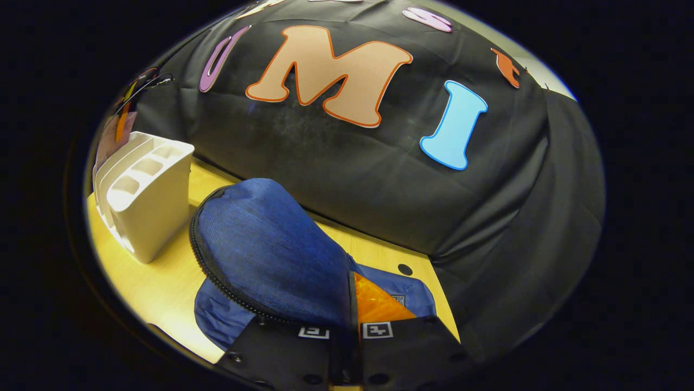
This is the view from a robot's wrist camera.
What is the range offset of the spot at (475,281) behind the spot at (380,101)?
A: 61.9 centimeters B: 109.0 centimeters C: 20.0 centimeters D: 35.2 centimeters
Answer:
C
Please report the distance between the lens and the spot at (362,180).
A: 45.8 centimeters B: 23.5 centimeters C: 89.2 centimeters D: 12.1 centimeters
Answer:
A
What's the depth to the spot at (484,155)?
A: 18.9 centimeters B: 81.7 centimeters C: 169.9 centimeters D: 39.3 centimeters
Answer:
D
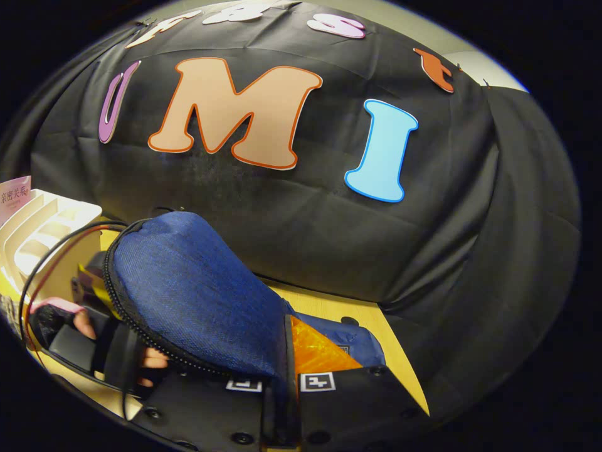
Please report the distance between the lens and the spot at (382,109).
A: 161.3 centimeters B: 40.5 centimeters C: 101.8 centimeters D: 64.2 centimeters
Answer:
B
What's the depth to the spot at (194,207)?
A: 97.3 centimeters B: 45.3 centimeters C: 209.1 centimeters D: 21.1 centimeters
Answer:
B
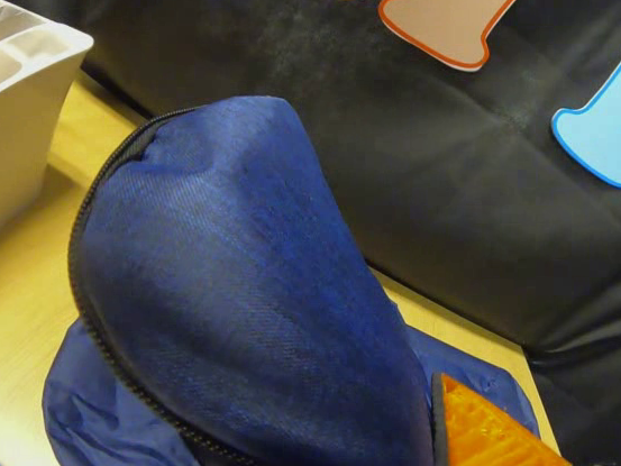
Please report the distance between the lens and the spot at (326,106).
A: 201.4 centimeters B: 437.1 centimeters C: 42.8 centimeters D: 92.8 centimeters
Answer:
C
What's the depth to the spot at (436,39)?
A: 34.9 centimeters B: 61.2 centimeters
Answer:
A
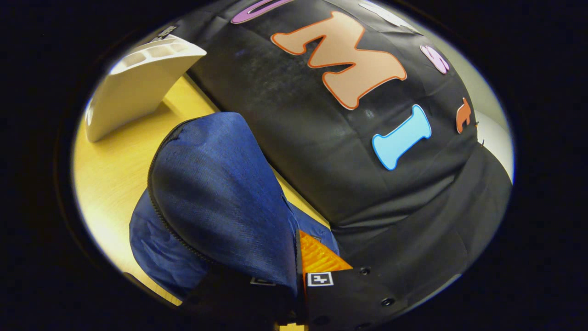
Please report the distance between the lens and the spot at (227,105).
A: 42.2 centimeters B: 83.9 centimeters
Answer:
A
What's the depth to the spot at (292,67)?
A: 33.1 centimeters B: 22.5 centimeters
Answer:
A
